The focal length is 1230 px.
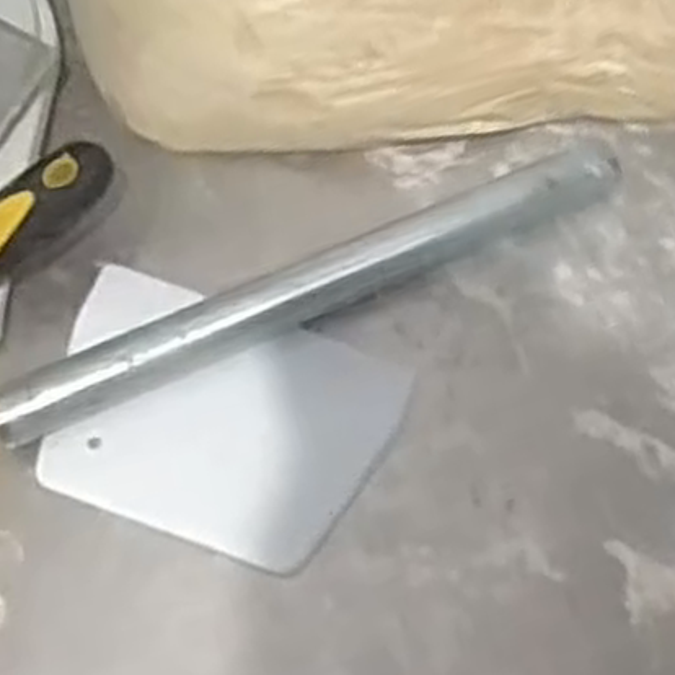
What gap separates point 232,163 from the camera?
604mm

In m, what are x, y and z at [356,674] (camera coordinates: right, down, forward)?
(0.008, 0.133, 0.498)

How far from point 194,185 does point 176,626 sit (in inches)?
8.44

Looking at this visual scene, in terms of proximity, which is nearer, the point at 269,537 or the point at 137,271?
the point at 269,537

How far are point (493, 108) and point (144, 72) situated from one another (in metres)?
0.165

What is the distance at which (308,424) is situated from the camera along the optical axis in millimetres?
534

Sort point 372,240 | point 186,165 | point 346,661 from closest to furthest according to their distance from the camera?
point 346,661
point 372,240
point 186,165

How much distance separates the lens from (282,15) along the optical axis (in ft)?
1.749

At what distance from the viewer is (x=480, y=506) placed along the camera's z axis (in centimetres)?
51.5

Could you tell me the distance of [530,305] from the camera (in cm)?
55.4

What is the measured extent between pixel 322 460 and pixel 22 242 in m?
0.158

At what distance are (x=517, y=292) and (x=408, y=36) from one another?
0.126m

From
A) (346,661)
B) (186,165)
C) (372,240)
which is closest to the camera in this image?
(346,661)

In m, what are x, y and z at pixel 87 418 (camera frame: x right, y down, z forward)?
(-0.107, 0.034, 0.543)

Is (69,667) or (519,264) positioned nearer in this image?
(69,667)

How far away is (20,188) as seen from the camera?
0.538 m

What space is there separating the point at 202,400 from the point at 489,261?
0.476 feet

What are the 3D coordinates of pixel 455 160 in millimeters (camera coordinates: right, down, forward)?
(57, -86, 592)

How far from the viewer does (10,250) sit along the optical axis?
533 millimetres

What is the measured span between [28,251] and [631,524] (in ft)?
0.922

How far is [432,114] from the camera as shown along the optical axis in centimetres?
57.7

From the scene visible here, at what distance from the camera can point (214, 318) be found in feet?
1.758
